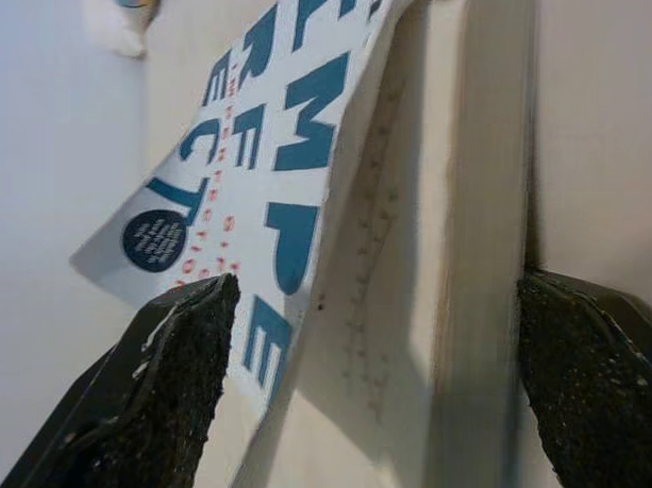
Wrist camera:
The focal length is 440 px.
Query: does the camera sit more than 0.05 meters from pixel column 257, row 360
(yes/no)
Result: Yes.
Query: Based on this photo, what's the distance between pixel column 400, row 52 and pixel column 428, row 21?
Result: Approx. 0.009 meters.
Query: the book near column 284, row 147 further from lens than pixel column 506, row 101
(yes/no)
Result: Yes.
Query: distance from camera to pixel column 407, row 130?
Result: Approx. 0.097 meters.
Query: Can you tell how far pixel column 538, row 80 is from the camera?
Result: Approx. 0.093 meters.
Query: Give me the depth of pixel column 400, row 52.
Result: Approx. 0.097 meters.
